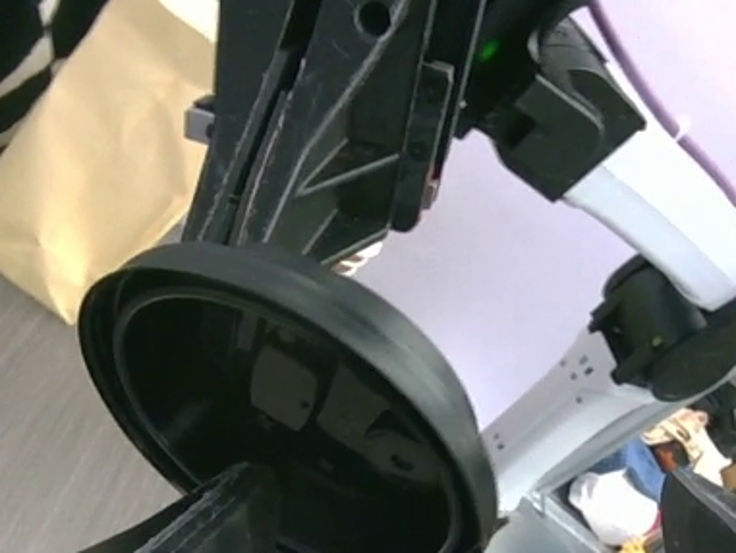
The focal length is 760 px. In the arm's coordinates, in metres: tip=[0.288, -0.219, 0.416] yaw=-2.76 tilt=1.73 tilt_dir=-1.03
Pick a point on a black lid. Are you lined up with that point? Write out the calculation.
Black lid: pixel (226, 354)
Spot straight below the gripper: (412, 516)
Gap right in the image ≈ -0.046 m
Gap up in the image ≈ 0.020 m
Image right, in the arm's axes = (cos(yaw), sin(yaw)) = (cos(-2.76), sin(-2.76)) = (-0.928, -0.372)
Image up, in the arm's axes = (-sin(yaw), cos(yaw)) = (0.372, -0.928)
Move = gap right × image right + gap up × image up = -0.046 × (-0.928, -0.372) + 0.020 × (0.372, -0.928) = (0.050, -0.001) m
Goal = tip + move = (0.288, -0.219) + (0.050, -0.001) = (0.338, -0.220) m
Distance to move = √(0.050² + (-0.001)²) = 0.050 m
Lined up (within 0.02 m)? 0.050 ≥ 0.02, so no
